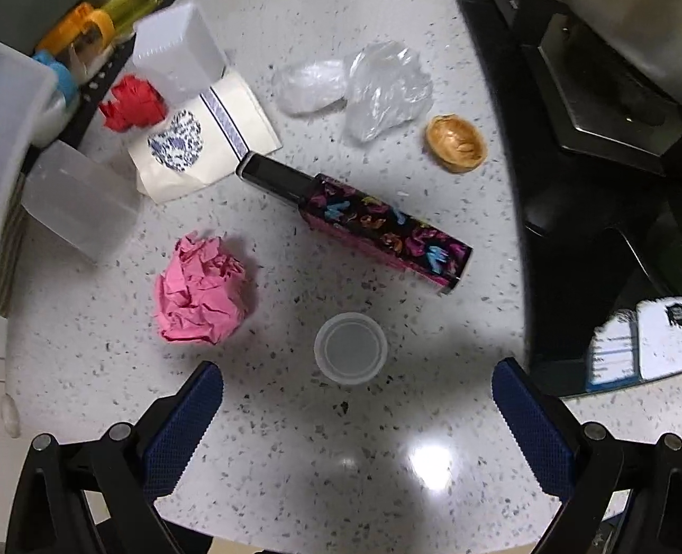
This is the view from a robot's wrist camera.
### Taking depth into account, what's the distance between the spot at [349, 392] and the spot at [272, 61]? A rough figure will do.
24 cm

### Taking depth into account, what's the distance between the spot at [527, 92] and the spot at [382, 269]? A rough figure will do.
17 cm

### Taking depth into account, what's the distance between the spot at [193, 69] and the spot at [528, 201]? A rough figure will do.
22 cm

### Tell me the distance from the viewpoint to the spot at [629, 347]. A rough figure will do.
13 cm

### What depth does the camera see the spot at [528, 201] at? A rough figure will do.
16 cm

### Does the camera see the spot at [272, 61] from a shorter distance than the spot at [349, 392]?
no

